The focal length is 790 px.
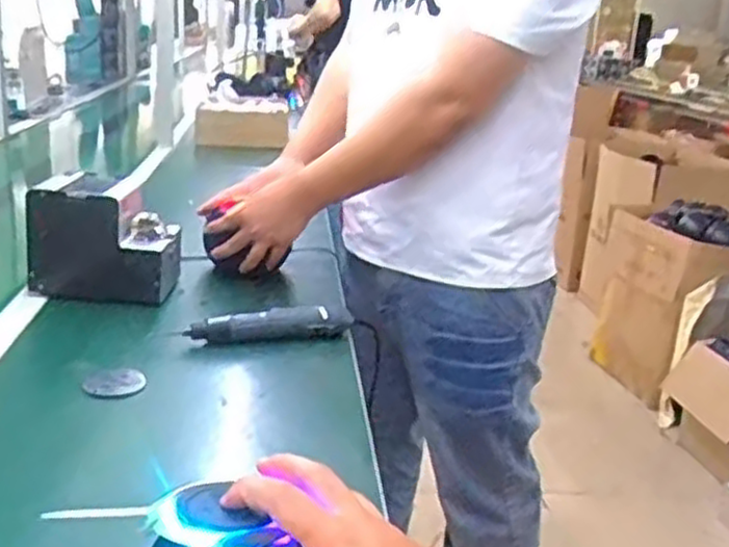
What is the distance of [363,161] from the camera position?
1.086 meters

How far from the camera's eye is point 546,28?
998mm

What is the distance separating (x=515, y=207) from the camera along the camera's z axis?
1.200m

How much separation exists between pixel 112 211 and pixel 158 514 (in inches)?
24.17

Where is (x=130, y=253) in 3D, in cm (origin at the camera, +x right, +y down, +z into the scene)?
(-30.5, -2.6, 103.4)

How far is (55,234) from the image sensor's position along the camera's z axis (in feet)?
3.371

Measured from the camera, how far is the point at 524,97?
1.080 metres

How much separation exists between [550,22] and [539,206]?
30.4 cm

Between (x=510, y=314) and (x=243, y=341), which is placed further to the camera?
(x=510, y=314)

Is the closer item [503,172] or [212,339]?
[212,339]

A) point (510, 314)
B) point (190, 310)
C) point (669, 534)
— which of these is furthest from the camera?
point (669, 534)

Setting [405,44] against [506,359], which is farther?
[506,359]

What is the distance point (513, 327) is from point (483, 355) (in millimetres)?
68

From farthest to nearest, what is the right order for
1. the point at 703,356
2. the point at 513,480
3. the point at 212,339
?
the point at 703,356 > the point at 513,480 > the point at 212,339

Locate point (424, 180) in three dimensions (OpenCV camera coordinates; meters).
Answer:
(0.086, -0.133, 1.129)

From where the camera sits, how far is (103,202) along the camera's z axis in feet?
3.260

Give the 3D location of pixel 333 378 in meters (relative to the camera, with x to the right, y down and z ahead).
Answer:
(-0.040, 0.135, 1.024)

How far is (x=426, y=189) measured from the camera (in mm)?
1141

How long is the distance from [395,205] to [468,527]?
57.7 centimetres

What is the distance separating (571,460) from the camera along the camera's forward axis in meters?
2.356

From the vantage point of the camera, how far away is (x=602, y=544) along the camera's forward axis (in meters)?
2.162

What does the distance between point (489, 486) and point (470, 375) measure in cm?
21.4

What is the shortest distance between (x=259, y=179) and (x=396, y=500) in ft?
2.354
